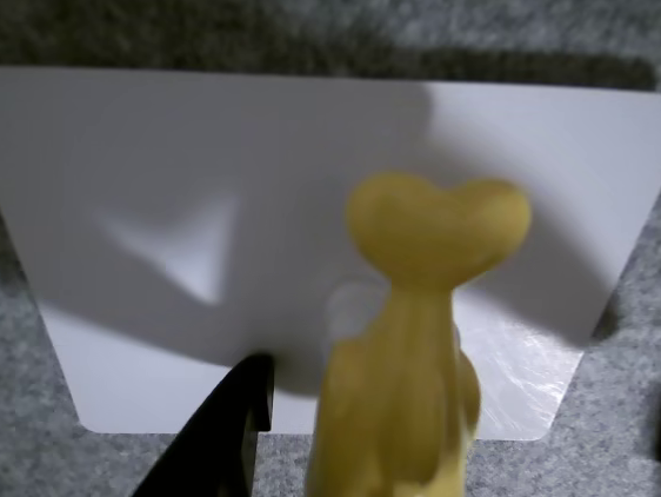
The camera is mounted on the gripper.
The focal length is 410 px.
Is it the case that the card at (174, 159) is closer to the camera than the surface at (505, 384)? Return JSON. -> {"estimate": true}
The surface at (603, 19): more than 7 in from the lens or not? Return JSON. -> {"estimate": false}
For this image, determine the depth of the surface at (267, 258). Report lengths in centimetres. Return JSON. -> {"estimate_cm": 10.3}
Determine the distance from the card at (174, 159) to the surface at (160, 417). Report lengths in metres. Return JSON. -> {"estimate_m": 0.093}
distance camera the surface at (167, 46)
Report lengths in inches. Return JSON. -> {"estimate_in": 3.1}
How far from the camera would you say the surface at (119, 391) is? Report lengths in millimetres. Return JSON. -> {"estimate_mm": 128}
